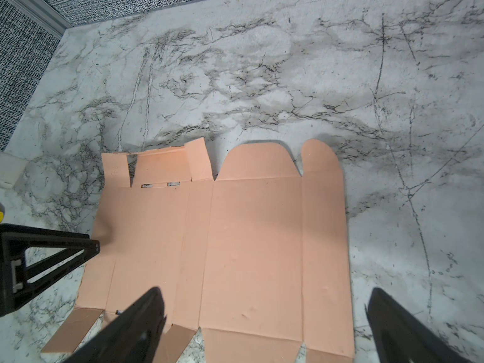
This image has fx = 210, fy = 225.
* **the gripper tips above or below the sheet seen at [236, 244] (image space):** below
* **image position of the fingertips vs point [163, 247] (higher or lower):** lower
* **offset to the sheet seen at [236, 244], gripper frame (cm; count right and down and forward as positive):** -4, 7, 11
